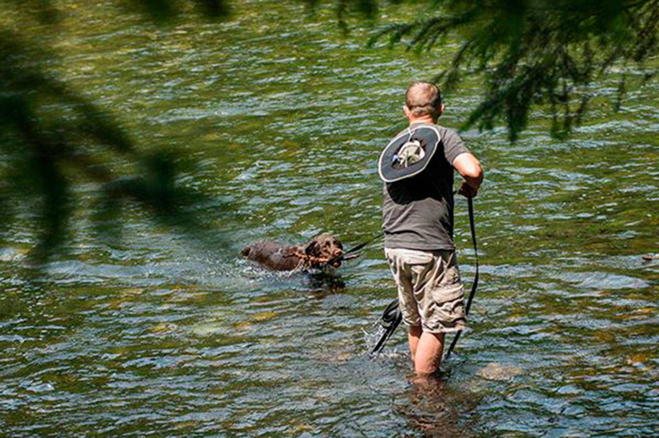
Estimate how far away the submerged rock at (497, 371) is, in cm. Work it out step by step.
Edges: (478, 370), (523, 374)
Actual size ≈ 31.2 cm
Size in the image = sqrt((523 - 478)^2 + (374 - 370)^2) = 45 px
Focal length ≈ 2090 px
Distance = focal length * actual size / size in the image = 2090 * 31.2 / 45 = 1449.1 cm
